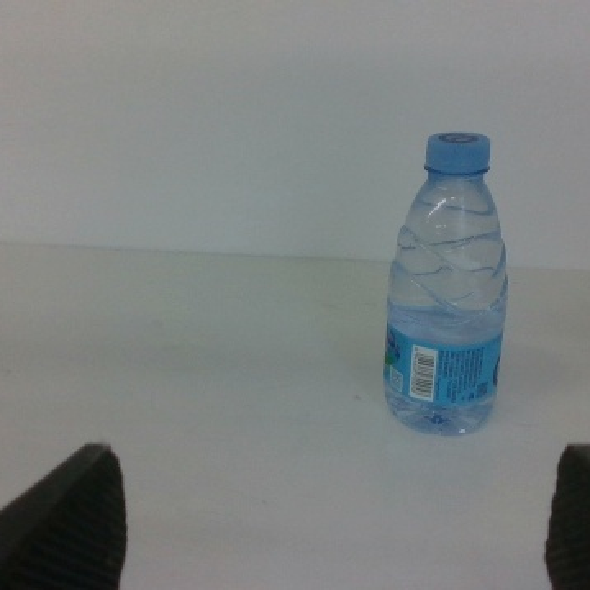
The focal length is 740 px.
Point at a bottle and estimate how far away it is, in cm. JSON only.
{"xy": [446, 292], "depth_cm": 38.3}
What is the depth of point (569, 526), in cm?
11.0
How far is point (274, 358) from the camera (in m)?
0.502
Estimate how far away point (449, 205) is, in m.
0.374
